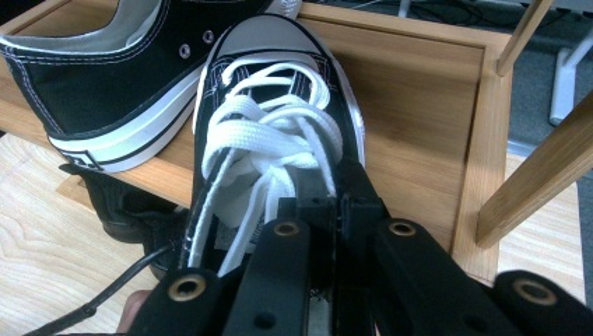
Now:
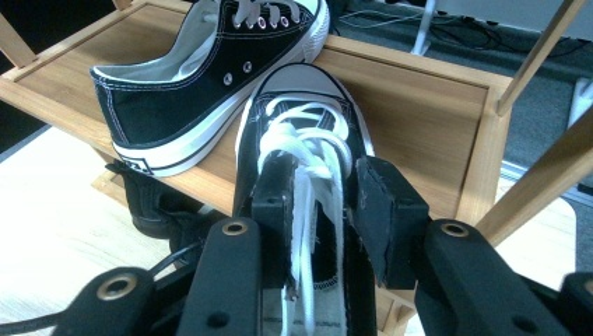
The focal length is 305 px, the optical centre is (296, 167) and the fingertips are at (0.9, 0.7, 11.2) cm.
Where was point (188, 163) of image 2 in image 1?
[143, 153]
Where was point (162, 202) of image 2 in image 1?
[127, 202]
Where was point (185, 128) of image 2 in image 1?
[134, 111]
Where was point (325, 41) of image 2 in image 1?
[299, 8]
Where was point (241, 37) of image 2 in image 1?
[196, 1]
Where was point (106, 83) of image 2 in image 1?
[16, 54]
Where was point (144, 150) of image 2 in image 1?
[85, 140]
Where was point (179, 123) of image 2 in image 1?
[126, 106]
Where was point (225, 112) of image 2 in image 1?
[187, 91]
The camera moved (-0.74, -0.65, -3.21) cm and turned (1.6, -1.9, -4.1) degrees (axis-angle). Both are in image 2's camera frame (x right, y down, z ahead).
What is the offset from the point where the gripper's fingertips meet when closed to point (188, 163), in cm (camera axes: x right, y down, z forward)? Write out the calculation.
In image 1: (143, 153)
Lens distortion: small
Without the rotation = (143, 153) rotated by (-1.6, 1.9, 4.1) degrees = (157, 151)
Shift in x = 157 − 188 = -31 px
Pixels from centre = 157 − 296 = -139 px
Depth = (focal length × move right − pixels from centre × move ahead) ÷ shift = (305 × (-0.74) − (-139) × (-3.21)) ÷ (-31) = (-225.7 − 446.19) ÷ (-31) = -671.89 ÷ (-31) = 21.7 cm
Right of the camera = (x − centre x) × depth ÷ focal length = (188 − 296) × 21.7 ÷ 305 = -7.7 cm
Down from the camera = (y − centre y) × depth ÷ focal length = (163 − 167) × 21.7 ÷ 305 = -0.3 cm
From the fingertips = (right, down, depth) − fingertips = (-7.7, -0.3, 21.7) − (0.9, 0.7, 11.2) = (-8.6, -1.0, 10.5) cm
Between the fingers? no
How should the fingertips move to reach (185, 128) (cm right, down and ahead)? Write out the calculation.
In image 1: (134, 111)
Lens distortion: small
Without the rotation = (134, 111) rotated by (-1.6, 1.9, 4.1) degrees = (152, 110)
Shift in x = 152 − 185 = -33 px
Pixels from centre = 152 − 296 = -144 px
Depth = (focal length × move right − pixels from centre × move ahead) ÷ shift = (305 × (-0.74) − (-144) × (-3.21)) ÷ (-33) = (-225.7 − 462.24) ÷ (-33) = -687.94 ÷ (-33) = 20.8 cm
Right of the camera = (x − centre x) × depth ÷ focal length = (185 − 296) × 20.8 ÷ 305 = -7.6 cm
Down from the camera = (y − centre y) × depth ÷ focal length = (128 − 167) × 20.8 ÷ 305 = -2.7 cm
From the fingertips = (right, down, depth) − fingertips = (-7.6, -2.7, 20.8) − (0.9, 0.7, 11.2) = (-8.5, -3.4, 9.6) cm
Between the fingers? no
